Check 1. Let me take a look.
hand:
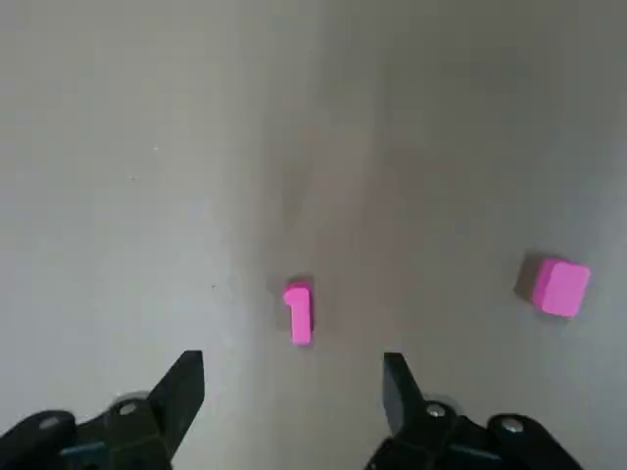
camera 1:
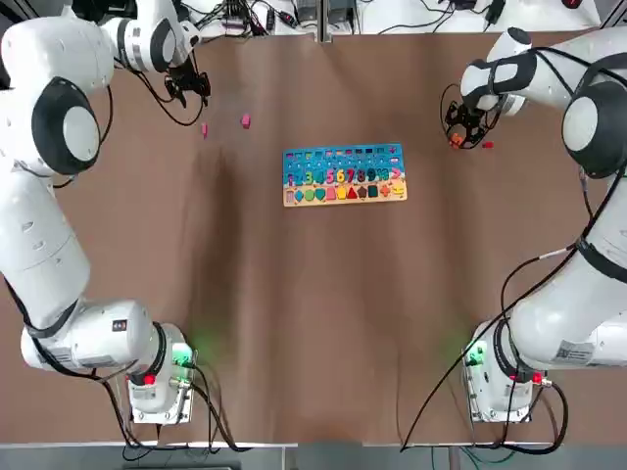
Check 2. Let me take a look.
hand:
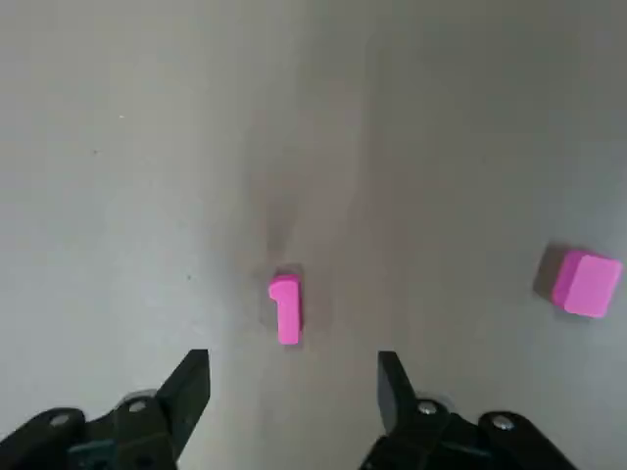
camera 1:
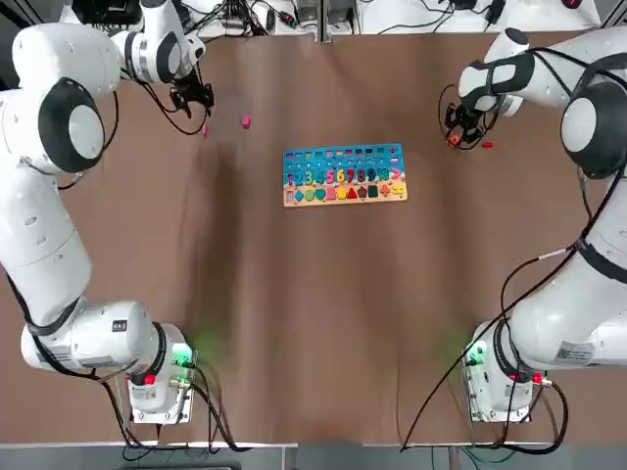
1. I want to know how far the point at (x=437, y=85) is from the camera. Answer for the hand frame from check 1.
22.4 centimeters
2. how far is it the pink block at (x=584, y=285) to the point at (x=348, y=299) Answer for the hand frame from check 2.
12.5 centimeters
